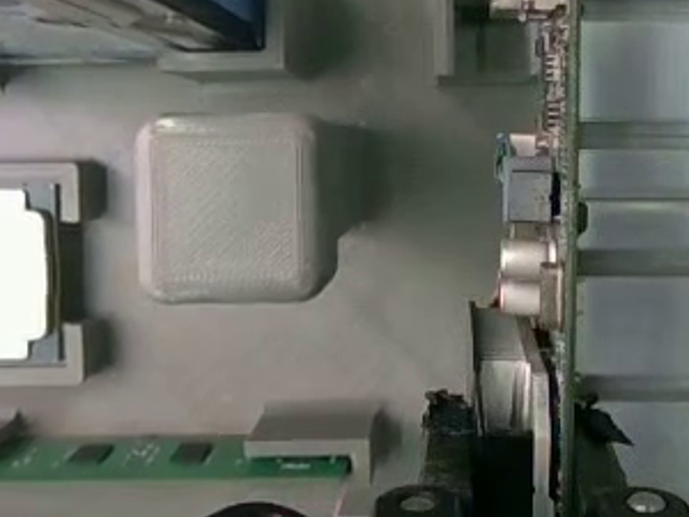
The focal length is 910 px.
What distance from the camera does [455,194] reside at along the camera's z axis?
27.5 cm

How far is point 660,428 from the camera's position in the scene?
283mm

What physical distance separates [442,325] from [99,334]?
10.4 centimetres

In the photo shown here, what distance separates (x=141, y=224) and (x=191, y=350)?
15.1 centimetres

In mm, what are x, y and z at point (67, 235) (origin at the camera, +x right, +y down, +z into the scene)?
(-81, -8, 282)

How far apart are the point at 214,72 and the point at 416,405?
0.387 ft

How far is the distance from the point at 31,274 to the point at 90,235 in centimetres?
2.1

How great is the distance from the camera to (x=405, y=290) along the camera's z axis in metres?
0.280

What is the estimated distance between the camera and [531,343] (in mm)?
139

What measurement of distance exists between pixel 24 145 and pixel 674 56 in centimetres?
20.1

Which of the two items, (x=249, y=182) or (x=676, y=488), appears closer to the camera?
(x=249, y=182)

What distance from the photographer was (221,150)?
0.138 m

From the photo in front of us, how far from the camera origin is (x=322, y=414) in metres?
0.287

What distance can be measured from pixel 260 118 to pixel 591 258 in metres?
0.169

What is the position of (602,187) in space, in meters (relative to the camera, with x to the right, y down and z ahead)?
(0.081, -0.022, 0.276)

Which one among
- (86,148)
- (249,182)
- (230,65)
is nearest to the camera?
(249,182)

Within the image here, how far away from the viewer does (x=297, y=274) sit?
13.9 centimetres

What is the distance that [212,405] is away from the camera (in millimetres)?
291

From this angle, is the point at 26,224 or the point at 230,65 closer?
the point at 230,65

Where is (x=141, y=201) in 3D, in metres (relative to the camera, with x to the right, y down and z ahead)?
(-0.030, -0.009, 0.143)

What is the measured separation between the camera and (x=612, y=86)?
271 mm

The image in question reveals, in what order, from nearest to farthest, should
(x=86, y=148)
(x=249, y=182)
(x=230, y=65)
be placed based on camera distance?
1. (x=249, y=182)
2. (x=230, y=65)
3. (x=86, y=148)
